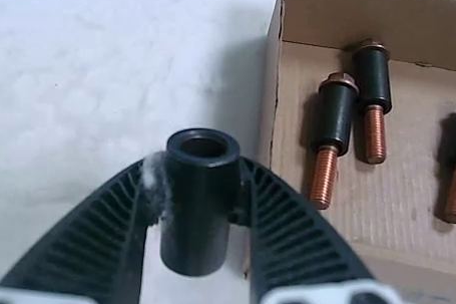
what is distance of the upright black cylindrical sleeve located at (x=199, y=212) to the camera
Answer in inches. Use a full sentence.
The upright black cylindrical sleeve located at (x=199, y=212) has a depth from the camera of 4.7 in.

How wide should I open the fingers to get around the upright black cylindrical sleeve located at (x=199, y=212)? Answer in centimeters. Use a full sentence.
In reality, the upright black cylindrical sleeve located at (x=199, y=212) is 2.0 cm wide.

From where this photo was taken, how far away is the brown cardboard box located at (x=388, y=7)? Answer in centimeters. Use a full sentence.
The brown cardboard box located at (x=388, y=7) lies at roughly 23.9 cm from the camera.

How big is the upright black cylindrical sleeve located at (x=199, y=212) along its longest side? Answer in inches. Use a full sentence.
Physically, the upright black cylindrical sleeve located at (x=199, y=212) is about 1.6 in in length.

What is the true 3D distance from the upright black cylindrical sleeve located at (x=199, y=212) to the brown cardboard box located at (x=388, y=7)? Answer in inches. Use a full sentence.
The estimated distance from the brown cardboard box located at (x=388, y=7) to the upright black cylindrical sleeve located at (x=199, y=212) is 6.8 in.

